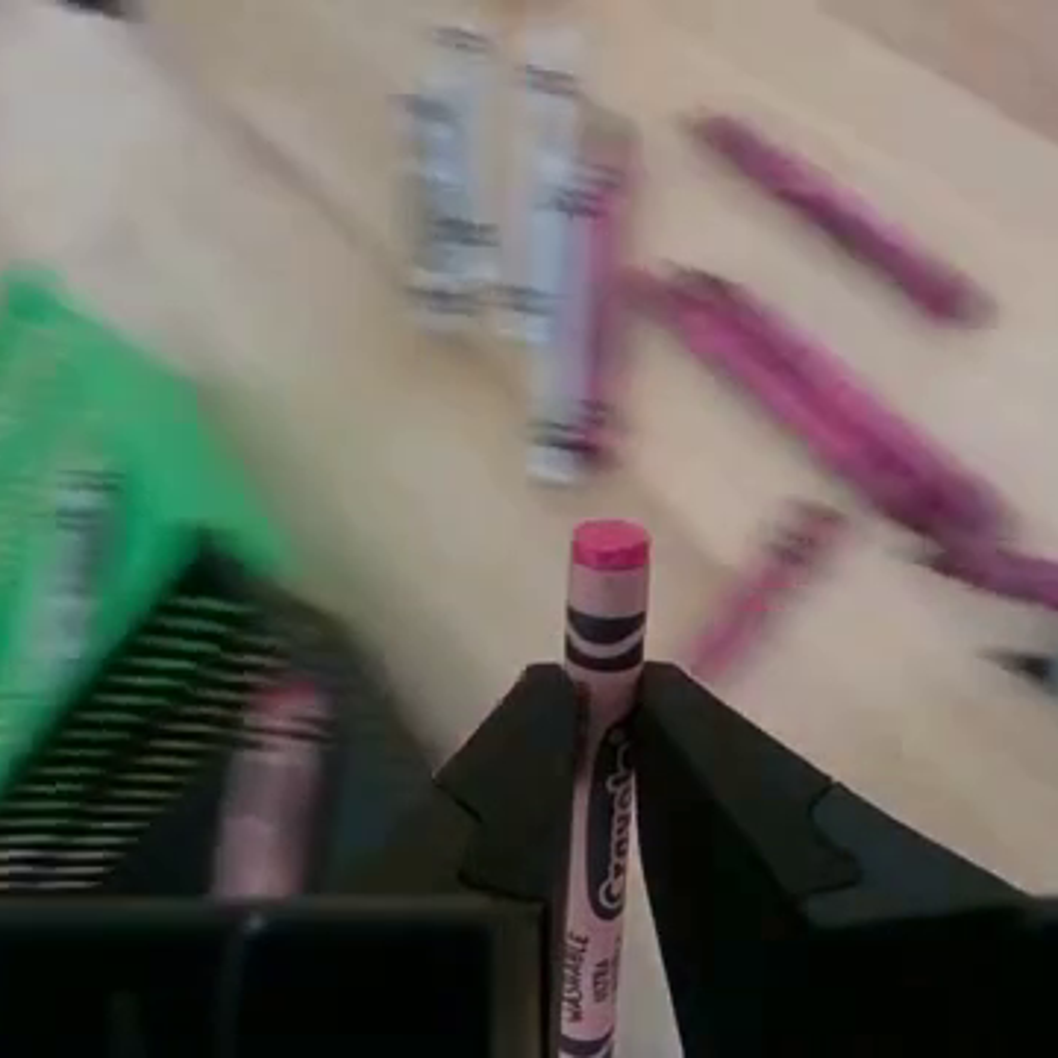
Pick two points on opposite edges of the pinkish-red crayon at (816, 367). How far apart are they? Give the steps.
True span ≈ 8.3 cm
Endpoints: (717, 277), (995, 531)
Apparent span = √((995 − 717)² + (531 − 277)²) = 377 px
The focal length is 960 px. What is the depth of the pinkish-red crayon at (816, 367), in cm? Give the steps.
Distance from the camera = focal length × true span ÷ apparent span = 960 × 8.3 ÷ 377 = 21.1 cm
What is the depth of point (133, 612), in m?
0.22
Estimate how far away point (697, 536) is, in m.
0.22
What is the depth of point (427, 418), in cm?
25.9
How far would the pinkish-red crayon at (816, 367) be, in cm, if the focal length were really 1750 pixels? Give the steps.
Distance from the camera = focal length × true span ÷ apparent span = 1750 × 8.3 ÷ 377 = 38.5 cm
